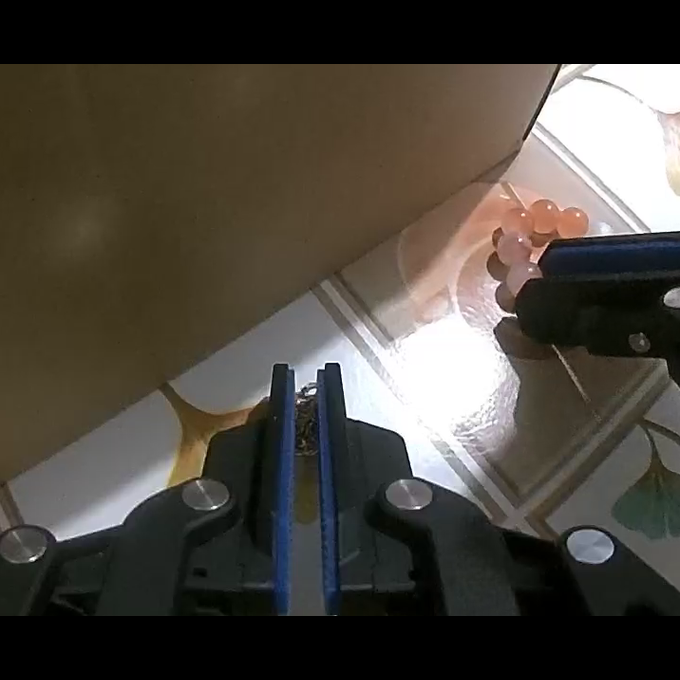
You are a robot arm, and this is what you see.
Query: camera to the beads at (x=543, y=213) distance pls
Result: 165 mm.
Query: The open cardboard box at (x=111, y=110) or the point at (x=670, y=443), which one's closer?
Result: The open cardboard box at (x=111, y=110).
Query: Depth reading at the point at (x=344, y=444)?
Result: 98 mm.
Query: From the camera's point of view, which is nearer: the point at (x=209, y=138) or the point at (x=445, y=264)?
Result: The point at (x=209, y=138).
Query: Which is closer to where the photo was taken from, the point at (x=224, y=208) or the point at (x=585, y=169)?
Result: The point at (x=224, y=208).
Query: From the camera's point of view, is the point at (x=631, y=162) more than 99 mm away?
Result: Yes.
